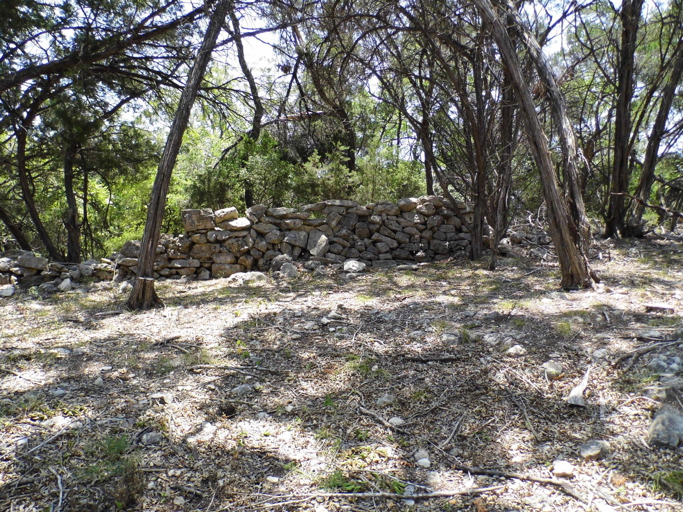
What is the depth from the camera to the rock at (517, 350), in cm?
414.0
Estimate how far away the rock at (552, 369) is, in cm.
370.0
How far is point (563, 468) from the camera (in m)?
2.593
